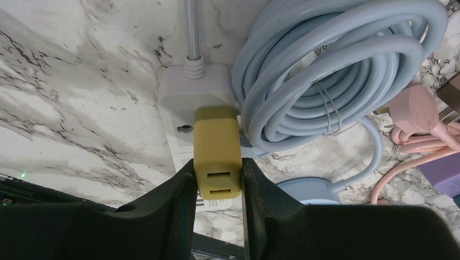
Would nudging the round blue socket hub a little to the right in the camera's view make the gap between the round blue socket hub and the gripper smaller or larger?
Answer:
larger
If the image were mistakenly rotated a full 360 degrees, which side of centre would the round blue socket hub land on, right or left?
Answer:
right
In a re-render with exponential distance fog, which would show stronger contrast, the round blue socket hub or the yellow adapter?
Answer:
the yellow adapter
